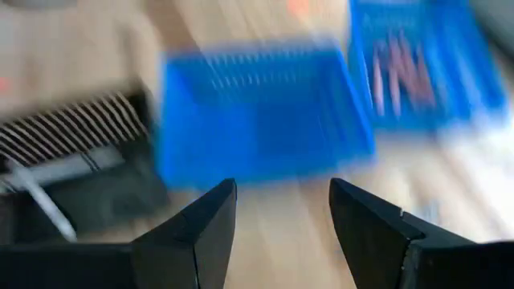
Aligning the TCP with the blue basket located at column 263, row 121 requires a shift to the left.
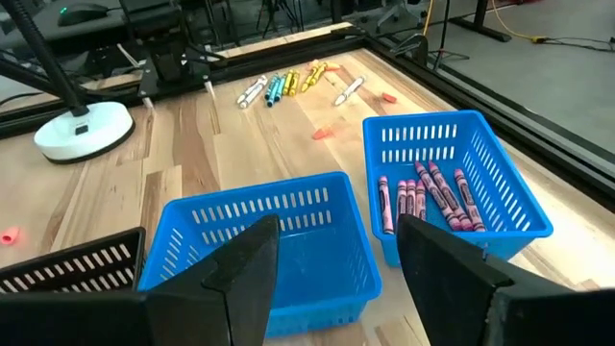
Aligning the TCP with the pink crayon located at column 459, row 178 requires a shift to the right.
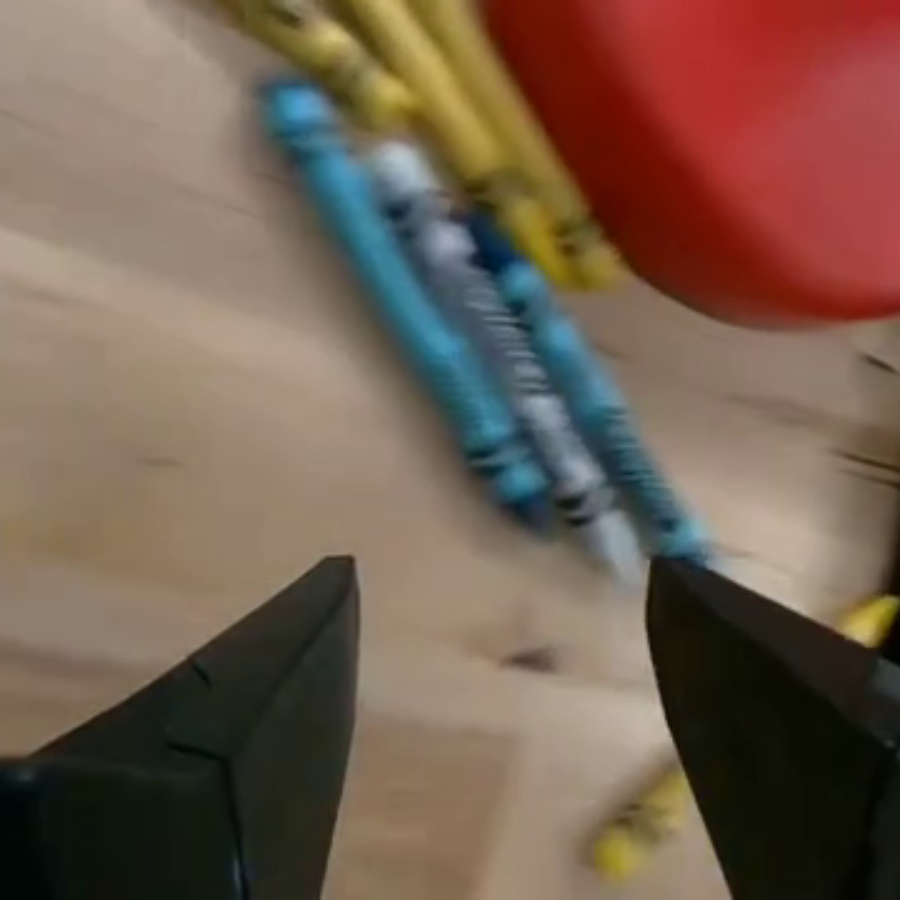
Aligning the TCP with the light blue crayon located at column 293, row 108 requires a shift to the left.
